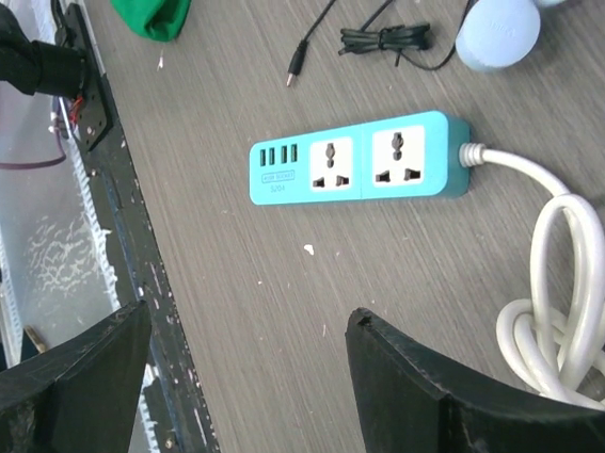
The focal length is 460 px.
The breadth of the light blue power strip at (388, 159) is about 47 millimeters.
